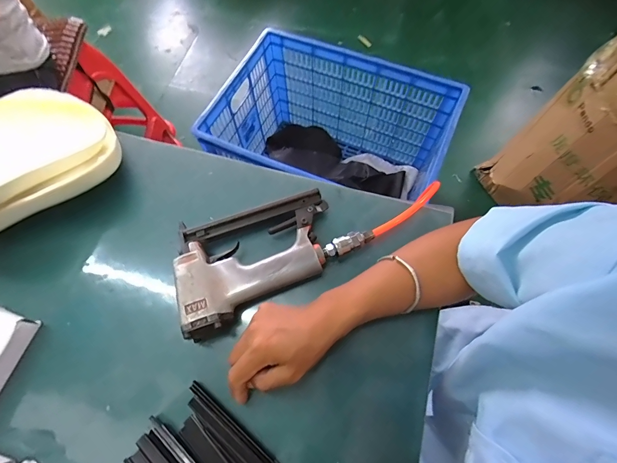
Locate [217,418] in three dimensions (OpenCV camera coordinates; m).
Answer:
(-0.094, 0.192, 0.327)

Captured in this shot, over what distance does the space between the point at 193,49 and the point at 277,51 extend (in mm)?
909

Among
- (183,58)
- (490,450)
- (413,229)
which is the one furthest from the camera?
(183,58)

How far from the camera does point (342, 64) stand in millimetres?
1029

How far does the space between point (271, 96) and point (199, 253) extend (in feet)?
3.519

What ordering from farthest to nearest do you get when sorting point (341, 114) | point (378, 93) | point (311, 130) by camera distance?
1. point (311, 130)
2. point (341, 114)
3. point (378, 93)

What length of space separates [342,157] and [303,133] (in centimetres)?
21.2

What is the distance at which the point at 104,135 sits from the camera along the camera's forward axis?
42.1 cm

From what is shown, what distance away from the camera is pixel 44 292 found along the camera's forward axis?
17.51 inches

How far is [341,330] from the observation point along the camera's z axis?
30.4 cm

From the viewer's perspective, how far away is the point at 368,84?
1066 mm

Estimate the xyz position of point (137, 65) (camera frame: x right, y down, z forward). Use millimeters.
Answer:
(-957, -933, 1785)

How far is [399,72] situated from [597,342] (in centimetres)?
97.1

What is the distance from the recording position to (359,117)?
1.222 meters

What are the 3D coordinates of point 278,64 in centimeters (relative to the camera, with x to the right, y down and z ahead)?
(-11.0, -61.0, 116.3)

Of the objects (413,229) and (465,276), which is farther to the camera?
(413,229)

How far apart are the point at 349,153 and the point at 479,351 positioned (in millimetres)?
1166

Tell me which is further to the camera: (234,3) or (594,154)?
(234,3)

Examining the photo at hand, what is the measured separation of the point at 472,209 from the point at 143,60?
1.882 metres

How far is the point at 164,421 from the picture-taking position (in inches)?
12.84

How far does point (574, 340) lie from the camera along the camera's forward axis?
0.184 m

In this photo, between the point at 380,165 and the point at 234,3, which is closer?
the point at 380,165

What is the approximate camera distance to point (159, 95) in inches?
65.68
